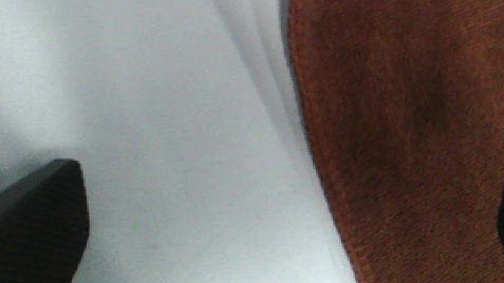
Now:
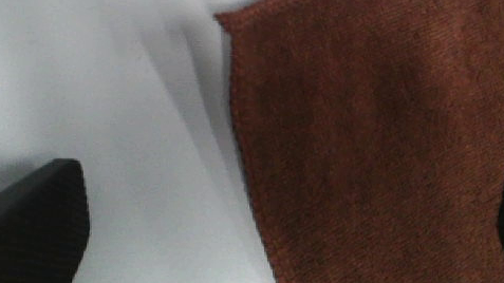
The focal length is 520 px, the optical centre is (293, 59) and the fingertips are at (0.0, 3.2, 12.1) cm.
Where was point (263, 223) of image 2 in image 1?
[320, 157]
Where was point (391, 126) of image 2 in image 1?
[448, 64]
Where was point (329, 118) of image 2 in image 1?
[385, 54]
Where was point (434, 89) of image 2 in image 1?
[495, 26]
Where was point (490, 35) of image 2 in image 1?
out of view
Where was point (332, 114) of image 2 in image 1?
[388, 50]
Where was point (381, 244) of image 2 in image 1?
[436, 183]
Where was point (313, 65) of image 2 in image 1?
[370, 0]
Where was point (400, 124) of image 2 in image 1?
[457, 62]
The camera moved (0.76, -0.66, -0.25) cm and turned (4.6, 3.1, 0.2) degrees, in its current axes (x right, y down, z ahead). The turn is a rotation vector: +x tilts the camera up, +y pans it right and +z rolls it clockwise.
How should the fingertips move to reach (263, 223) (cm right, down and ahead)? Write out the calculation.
In image 1: (320, 157)
Lens distortion: small
Without the rotation = (320, 157) rotated by (-4.6, -3.1, -0.2) degrees = (292, 201)
Parallax in x = 292 - 263 = 29 px
Pixels from centre = 292 - 293 = -1 px
Depth = (focal length * move right - pixels from centre * move ahead) / parallax = (520 * 0.76 - (-1) * (-0.25)) / 29 = (395.2 - 0.25) / 29 = 394.95 / 29 = 13.6 cm
Right of the camera = (x - centre x) * depth / focal length = (263 - 293) * 13.6 / 520 = -0.8 cm
Down from the camera = (y - centre y) * depth / focal length = (223 - 59) * 13.6 / 520 = 4.3 cm
Offset = (right, down, depth) - fingertips = (-0.8, 4.3, 13.6) - (0.0, 3.2, 12.1) = (-0.8, 1.1, 1.5) cm
Between the fingers? maybe
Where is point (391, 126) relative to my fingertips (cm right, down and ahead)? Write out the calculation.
In image 1: (448, 64)
Lens distortion: small
Without the rotation = (448, 64) rotated by (-4.6, -3.1, -0.2) degrees = (418, 105)
Parallax in x = 418 - 391 = 27 px
Pixels from centre = 418 - 293 = 125 px
Depth = (focal length * move right - pixels from centre * move ahead) / parallax = (520 * 0.76 - 125 * (-0.25)) / 27 = (395.2 - (-31.25)) / 27 = 426.45 / 27 = 15.8 cm
Right of the camera = (x - centre x) * depth / focal length = (391 - 293) * 15.8 / 520 = 3.0 cm
Down from the camera = (y - centre y) * depth / focal length = (126 - 59) * 15.8 / 520 = 2.0 cm
Offset = (right, down, depth) - fingertips = (3.0, 2.0, 15.8) - (0.0, 3.2, 12.1) = (3.0, -1.2, 3.7) cm
Between the fingers? no
